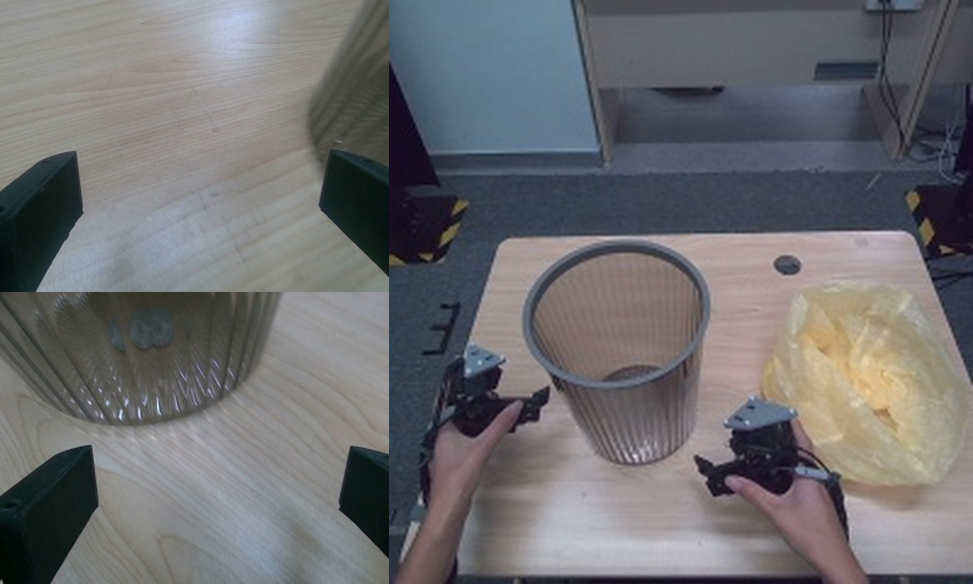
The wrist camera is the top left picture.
Of the spot at (43,15) and the spot at (196,90), the shallower in depth is the spot at (196,90).
Relative to the camera, the spot at (269,77) sits at a depth of 20.6cm.
The depth at the spot at (341,234) is 15.2cm.
Of the spot at (202,244) and the spot at (347,162), the camera is closer to the spot at (347,162).
The spot at (209,100) sits 19.0cm from the camera.
The segment joining the spot at (209,100) and the spot at (347,162) has a length of 11.5cm.
